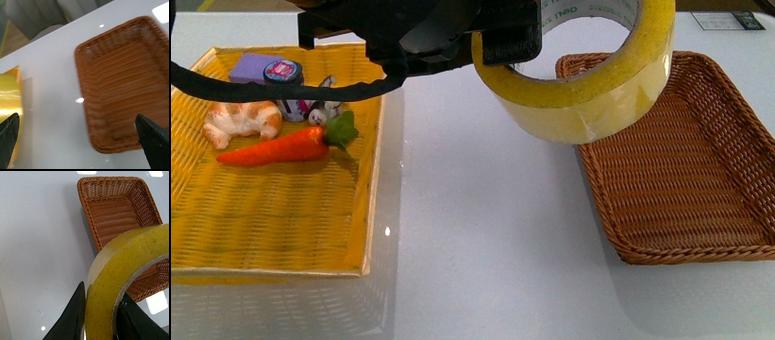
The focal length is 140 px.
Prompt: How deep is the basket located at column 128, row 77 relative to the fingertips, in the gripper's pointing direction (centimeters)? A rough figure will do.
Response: 28

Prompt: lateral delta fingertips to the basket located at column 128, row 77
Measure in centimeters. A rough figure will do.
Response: right 17

